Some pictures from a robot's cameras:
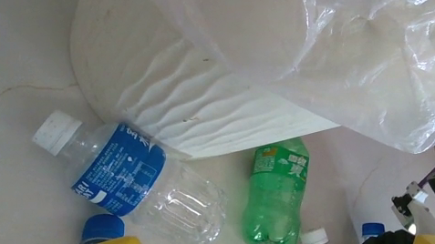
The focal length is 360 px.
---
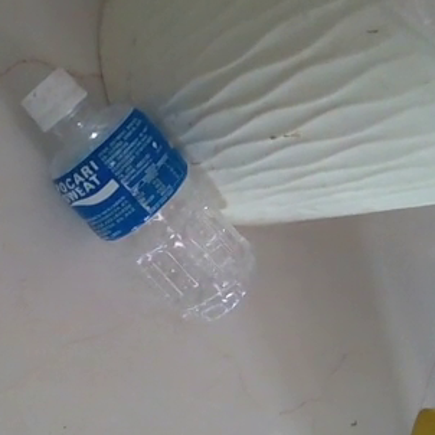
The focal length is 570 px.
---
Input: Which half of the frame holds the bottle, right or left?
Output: left
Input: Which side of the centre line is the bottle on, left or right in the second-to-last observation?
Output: left
